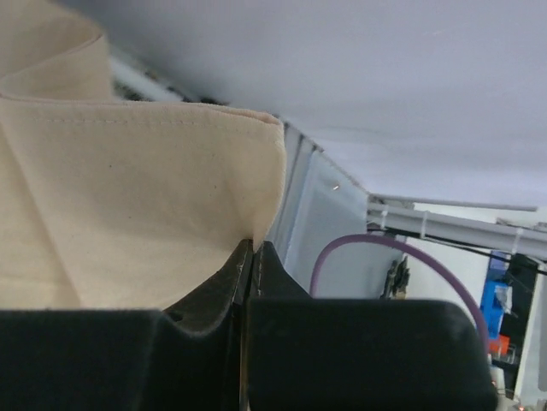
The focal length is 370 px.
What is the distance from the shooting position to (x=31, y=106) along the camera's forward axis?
149 mm

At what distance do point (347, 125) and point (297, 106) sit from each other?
0.043 m

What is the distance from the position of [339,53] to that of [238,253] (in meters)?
0.114

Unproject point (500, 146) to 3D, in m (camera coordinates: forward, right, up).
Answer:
(0.257, 0.158, 0.041)

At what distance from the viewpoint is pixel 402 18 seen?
0.143m

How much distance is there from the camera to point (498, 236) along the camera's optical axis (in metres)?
0.461

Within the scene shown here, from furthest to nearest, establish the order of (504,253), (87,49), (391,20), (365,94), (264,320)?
1. (504,253)
2. (365,94)
3. (87,49)
4. (391,20)
5. (264,320)

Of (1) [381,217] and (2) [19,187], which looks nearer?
(2) [19,187]

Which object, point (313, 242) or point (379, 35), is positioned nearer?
point (379, 35)

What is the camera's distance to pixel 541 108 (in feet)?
0.624

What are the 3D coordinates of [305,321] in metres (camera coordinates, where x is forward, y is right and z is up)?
(0.033, 0.003, -0.010)

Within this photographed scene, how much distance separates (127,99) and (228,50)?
2.52 inches

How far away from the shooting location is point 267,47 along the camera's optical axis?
0.190 m

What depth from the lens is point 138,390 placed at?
0.030m

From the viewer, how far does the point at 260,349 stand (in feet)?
0.103

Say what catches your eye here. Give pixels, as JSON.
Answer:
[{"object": "cloth", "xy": [133, 197]}]

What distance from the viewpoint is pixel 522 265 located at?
47.1cm

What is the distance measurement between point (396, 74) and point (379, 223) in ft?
1.238
